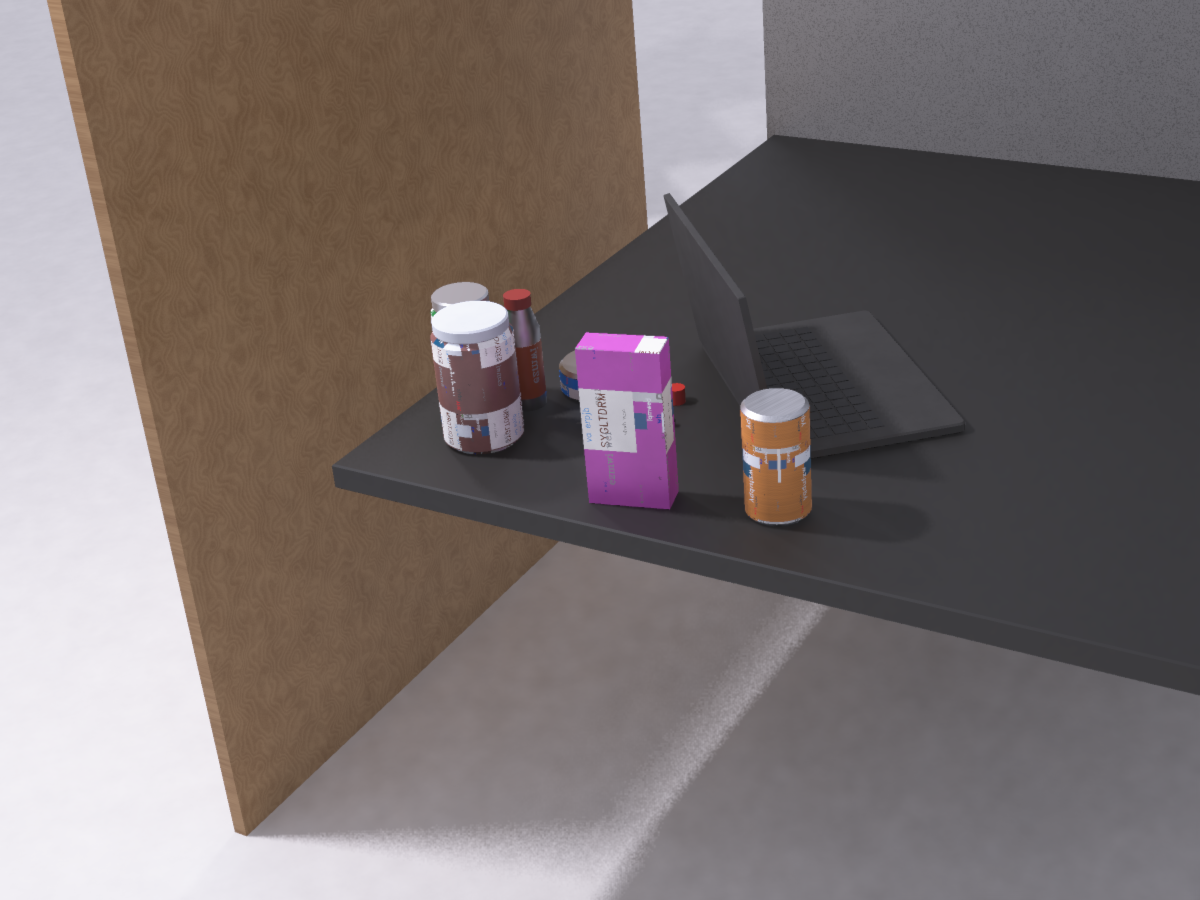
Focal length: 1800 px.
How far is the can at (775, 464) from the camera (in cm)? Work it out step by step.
Physical size ≈ 13.3 cm
Edges: (774, 388), (777, 525)
Size in pixels = sqrt((777 - 774)^2 + (525 - 388)^2) = 137 px
Distance from the camera = focal length * physical size / size in pixels = 1800 * 13.3 / 137 = 174.7 cm
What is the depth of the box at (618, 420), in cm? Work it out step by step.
Physical size ≈ 9.2 cm
Edges: (582, 423), (673, 417)
Size in pixels = sqrt((673 - 582)^2 + (423 - 417)^2) = 91 px
Distance from the camera = focal length * physical size / size in pixels = 1800 * 9.2 / 91 = 182.0 cm
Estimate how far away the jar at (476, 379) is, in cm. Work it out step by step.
Physical size ≈ 16.3 cm
Edges: (467, 301), (486, 453)
Size in pixels = sqrt((486 - 467)^2 + (453 - 301)^2) = 153 px
Distance from the camera = focal length * physical size / size in pixels = 1800 * 16.3 / 153 = 191.8 cm
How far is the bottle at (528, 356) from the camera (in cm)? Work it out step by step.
Physical size ≈ 13.9 cm
Edges: (517, 289), (537, 408)
Size in pixels = sqrt((537 - 517)^2 + (408 - 289)^2) = 121 px
Distance from the camera = focal length * physical size / size in pixels = 1800 * 13.9 / 121 = 206.8 cm
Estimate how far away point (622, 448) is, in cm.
178.4
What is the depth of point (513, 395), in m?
1.922
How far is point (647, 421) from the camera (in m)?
1.761
